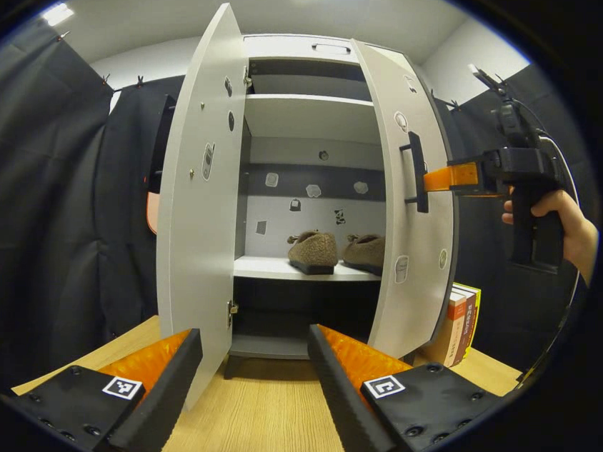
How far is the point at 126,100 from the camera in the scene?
77.0 centimetres

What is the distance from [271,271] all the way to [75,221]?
2.697 ft

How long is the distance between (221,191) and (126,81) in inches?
53.84

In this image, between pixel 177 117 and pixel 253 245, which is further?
pixel 253 245

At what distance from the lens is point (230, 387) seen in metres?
0.43

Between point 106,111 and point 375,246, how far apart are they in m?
1.32

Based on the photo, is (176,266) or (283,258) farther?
(283,258)

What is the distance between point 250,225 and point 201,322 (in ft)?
1.62

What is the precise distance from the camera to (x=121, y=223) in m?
0.78

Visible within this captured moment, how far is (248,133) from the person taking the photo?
65.6 centimetres

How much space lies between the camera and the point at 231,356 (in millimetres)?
471

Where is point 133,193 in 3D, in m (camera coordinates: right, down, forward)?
(-0.744, -0.171, 0.813)

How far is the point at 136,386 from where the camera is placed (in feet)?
0.16

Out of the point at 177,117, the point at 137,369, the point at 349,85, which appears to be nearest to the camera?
the point at 137,369

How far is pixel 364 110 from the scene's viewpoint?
0.53 meters

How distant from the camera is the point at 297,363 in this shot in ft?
1.90

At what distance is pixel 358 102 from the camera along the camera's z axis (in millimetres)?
503

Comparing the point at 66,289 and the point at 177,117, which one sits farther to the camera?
the point at 66,289

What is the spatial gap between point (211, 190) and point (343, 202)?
1.742ft

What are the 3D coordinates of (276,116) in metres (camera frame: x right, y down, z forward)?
(-0.059, -0.359, 0.592)

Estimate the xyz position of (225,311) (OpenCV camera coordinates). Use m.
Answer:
(-0.136, 0.185, 0.384)

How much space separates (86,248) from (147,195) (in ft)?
1.28

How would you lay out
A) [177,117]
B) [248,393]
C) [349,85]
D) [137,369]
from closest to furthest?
1. [137,369]
2. [177,117]
3. [248,393]
4. [349,85]
